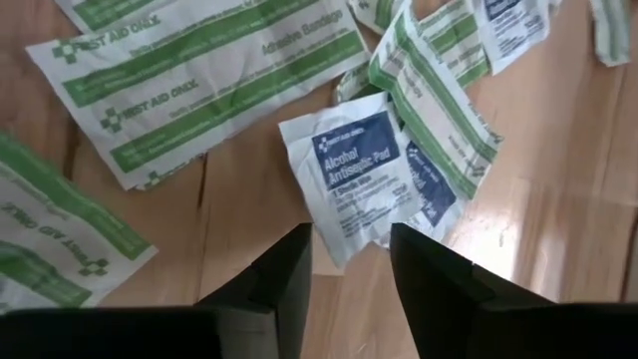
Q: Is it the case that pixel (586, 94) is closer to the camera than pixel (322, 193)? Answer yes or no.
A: No.
